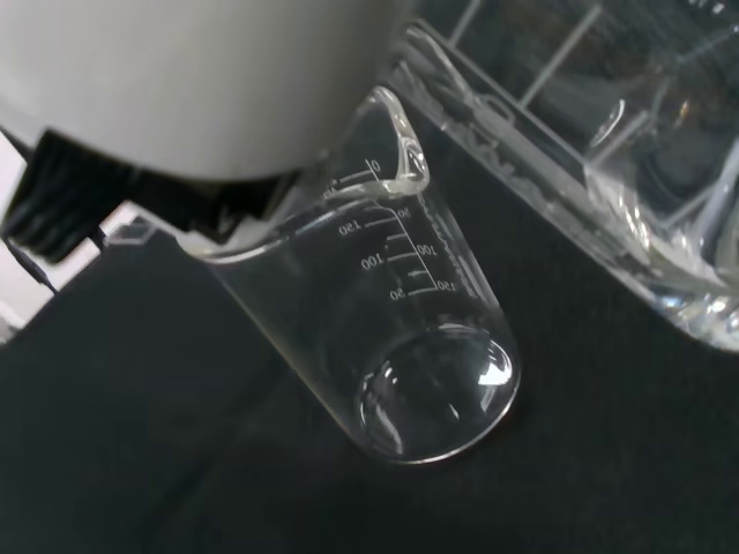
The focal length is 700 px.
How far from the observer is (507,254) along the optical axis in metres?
0.264

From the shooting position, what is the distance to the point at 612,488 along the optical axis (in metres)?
0.179

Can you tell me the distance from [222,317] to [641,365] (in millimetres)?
197

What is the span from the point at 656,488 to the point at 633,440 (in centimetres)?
1.5

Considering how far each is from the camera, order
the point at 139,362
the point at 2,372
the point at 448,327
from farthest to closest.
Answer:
the point at 2,372
the point at 139,362
the point at 448,327

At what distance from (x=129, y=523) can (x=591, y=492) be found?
168 millimetres

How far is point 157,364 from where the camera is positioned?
33.0cm

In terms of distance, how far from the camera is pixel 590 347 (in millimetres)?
214

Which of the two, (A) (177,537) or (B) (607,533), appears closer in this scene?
(B) (607,533)

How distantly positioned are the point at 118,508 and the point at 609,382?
0.186 meters

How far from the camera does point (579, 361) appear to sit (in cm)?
21.2

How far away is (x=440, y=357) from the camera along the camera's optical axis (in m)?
0.230

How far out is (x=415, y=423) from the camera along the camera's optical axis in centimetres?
22.3

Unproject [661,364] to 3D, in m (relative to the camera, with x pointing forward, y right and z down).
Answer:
(0.198, 0.080, 0.024)

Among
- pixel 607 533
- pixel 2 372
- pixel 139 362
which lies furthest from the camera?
pixel 2 372

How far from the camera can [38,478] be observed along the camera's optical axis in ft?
1.019

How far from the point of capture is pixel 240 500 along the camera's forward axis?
24.0 cm

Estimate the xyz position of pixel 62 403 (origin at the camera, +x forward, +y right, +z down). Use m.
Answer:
(0.348, -0.151, 0.061)

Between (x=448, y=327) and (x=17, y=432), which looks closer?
(x=448, y=327)

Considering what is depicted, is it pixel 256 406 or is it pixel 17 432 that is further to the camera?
pixel 17 432

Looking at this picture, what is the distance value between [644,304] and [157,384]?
0.209m

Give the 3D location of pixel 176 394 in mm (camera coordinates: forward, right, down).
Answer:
(305, -85, 50)

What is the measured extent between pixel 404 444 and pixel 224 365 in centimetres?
11.2
